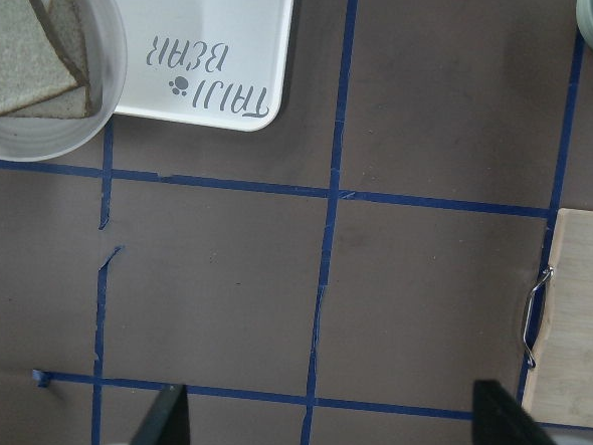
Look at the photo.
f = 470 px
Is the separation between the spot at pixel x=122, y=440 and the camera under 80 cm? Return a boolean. true
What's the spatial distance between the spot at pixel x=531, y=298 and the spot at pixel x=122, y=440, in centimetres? Approximately 49.3 cm.
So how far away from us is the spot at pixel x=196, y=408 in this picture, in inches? Estimated at 21.2 in.
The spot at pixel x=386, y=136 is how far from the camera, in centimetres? Its depth is about 49.5 cm.
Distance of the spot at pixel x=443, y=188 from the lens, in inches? Depth: 19.7 in.
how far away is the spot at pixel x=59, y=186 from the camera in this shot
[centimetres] Depth: 50.4 cm.
